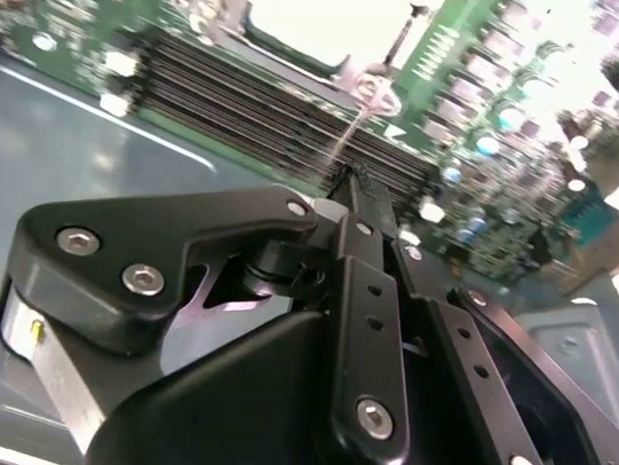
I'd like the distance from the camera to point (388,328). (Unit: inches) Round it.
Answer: 3 in
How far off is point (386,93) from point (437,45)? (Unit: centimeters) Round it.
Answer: 3 cm
